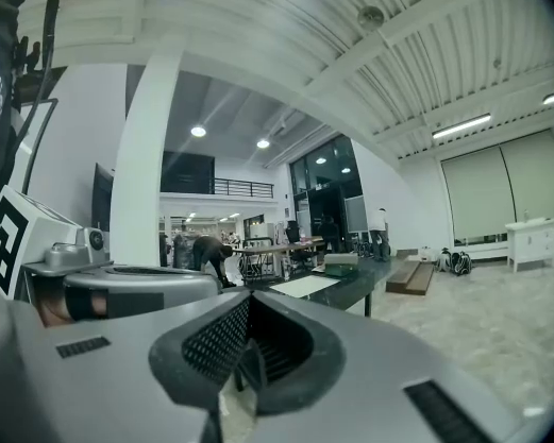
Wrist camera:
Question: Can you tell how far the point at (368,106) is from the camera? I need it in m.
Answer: 1.998 meters

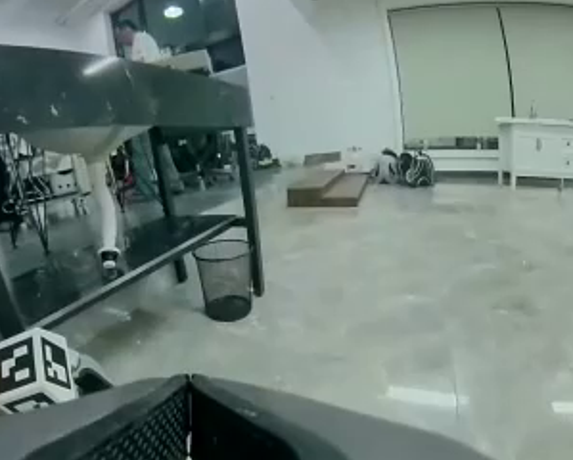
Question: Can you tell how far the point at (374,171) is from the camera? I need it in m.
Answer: 4.485 meters

